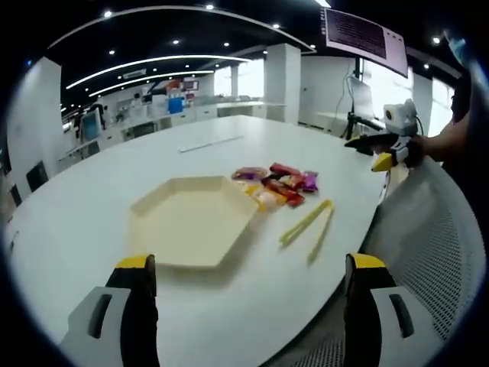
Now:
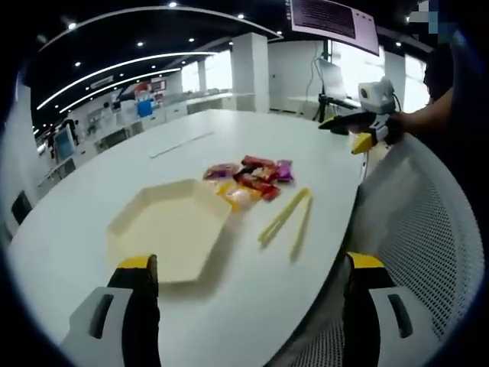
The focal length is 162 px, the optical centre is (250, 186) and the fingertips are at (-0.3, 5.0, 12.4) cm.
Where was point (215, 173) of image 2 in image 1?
[243, 174]
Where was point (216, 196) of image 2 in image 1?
[244, 194]
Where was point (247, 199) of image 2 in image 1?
[272, 202]
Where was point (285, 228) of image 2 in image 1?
[306, 233]
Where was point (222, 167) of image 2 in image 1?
[251, 170]
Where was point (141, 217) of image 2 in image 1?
[167, 203]
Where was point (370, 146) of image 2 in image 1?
[391, 166]
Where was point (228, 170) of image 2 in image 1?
[256, 174]
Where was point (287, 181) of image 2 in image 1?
[312, 191]
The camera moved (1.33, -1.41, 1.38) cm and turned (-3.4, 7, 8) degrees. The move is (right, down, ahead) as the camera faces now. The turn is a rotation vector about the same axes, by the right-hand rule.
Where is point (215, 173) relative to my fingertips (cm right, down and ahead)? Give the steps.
Match in image 1: (243, 174)
Lens distortion: small
Without the rotation = (243, 174) rotated by (3.4, -7, -8) degrees = (221, 167)
Shift in x = 221 - 215 = 6 px, too small to triangulate
Depth ≈ 34.9 cm
Right of the camera ≈ -7.7 cm
Down from the camera ≈ -2.9 cm
Offset = (right, down, depth) - fingertips = (-7.7, -2.9, 34.9) - (-0.3, 5.0, 12.4) = (-7.4, -7.9, 22.5) cm
Would closing now pinch that exact spot? no
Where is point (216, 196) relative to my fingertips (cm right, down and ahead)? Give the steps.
Match in image 1: (244, 194)
Lens distortion: small
Without the rotation = (244, 194) rotated by (3.4, -7, -8) degrees = (225, 187)
Shift in x = 225 - 216 = 9 px, too small to triangulate
Depth ≈ 24.7 cm
Right of the camera = (x - centre x) * depth / focal length = (216 - 250) * 24.7 / 162 = -5.2 cm
Down from the camera = (y - centre y) * depth / focal length = (196 - 186) * 24.7 / 162 = 1.5 cm
Offset = (right, down, depth) - fingertips = (-5.2, 1.5, 24.7) - (-0.3, 5.0, 12.4) = (-4.9, -3.5, 12.3) cm
Would closing now pinch that exact spot? no
